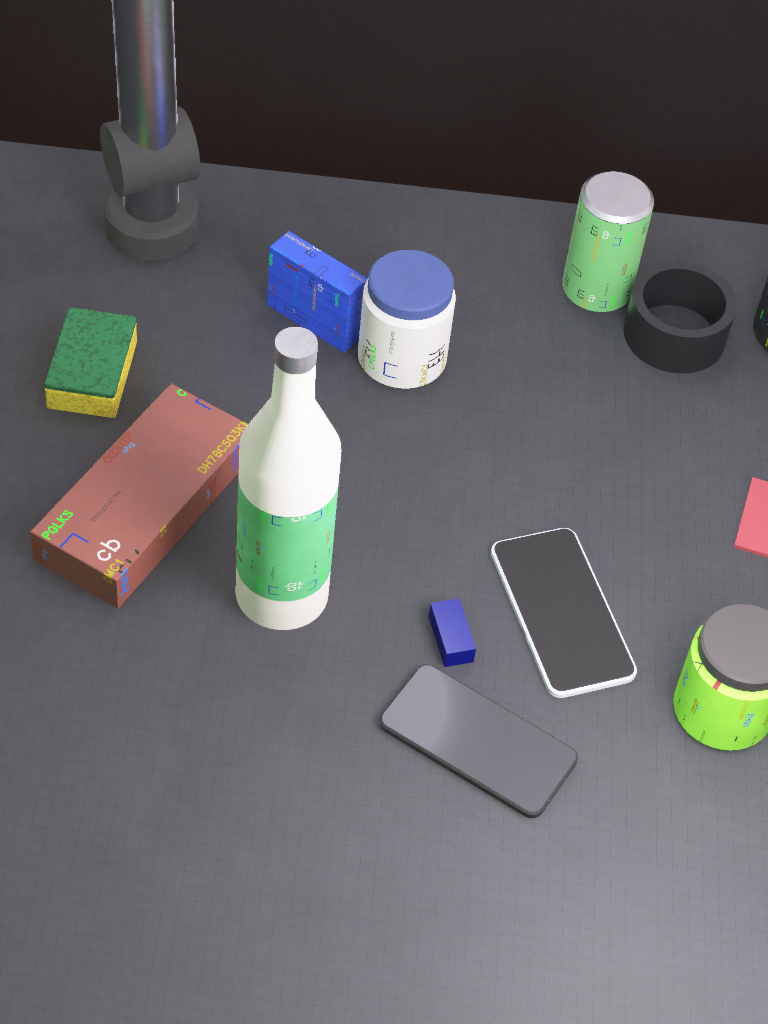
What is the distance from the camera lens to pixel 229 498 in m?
1.687

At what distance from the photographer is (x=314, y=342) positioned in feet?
4.579

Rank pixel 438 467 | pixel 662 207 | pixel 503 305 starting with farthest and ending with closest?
pixel 662 207 → pixel 503 305 → pixel 438 467

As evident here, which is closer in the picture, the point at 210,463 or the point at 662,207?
the point at 210,463

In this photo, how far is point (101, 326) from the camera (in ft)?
5.746

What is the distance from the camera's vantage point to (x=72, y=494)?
5.337 feet

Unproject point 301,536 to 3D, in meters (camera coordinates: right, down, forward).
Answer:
(-0.063, 0.019, 1.512)

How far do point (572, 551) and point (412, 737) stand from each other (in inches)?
9.10

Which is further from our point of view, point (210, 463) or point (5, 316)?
point (5, 316)

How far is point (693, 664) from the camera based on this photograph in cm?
152.4

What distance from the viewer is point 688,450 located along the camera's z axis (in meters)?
1.757

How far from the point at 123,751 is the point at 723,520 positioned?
553 mm

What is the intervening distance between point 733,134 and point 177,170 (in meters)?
0.671

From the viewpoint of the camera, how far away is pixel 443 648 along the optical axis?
159.1 cm

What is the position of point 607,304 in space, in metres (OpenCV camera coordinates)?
(0.206, -0.191, 1.838)

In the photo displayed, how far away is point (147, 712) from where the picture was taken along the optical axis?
5.092 ft

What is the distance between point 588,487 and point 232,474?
0.307 meters
